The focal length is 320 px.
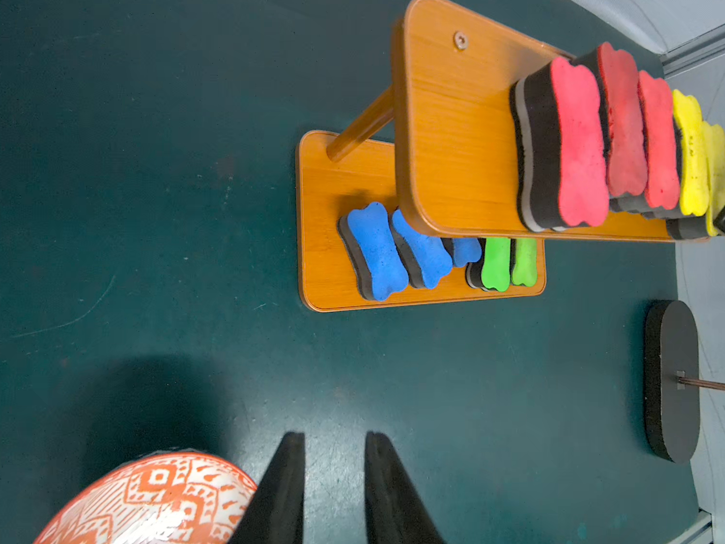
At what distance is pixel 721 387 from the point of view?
482 mm

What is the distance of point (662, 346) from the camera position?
19.43 inches

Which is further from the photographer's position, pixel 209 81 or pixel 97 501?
pixel 209 81

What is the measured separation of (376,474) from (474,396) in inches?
11.31

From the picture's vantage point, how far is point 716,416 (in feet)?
1.860

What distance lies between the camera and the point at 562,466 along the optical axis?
399mm

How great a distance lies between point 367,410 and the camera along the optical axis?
0.274 m

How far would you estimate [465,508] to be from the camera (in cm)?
32.2

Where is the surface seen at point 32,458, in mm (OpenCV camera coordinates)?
(-185, 98, 167)

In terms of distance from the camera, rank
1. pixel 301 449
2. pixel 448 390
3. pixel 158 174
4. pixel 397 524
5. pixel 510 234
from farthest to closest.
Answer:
pixel 448 390 > pixel 158 174 > pixel 510 234 > pixel 301 449 > pixel 397 524

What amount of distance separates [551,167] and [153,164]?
228mm

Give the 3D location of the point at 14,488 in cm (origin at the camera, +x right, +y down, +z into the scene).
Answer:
(-19.1, 11.1, 16.3)

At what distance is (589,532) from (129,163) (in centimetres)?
59.9

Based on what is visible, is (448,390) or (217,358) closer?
(217,358)

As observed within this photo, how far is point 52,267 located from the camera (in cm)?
17.5

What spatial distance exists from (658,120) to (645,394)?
0.458m

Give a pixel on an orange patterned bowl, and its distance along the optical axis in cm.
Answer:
[149, 511], 18.6 cm

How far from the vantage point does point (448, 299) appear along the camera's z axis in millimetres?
314
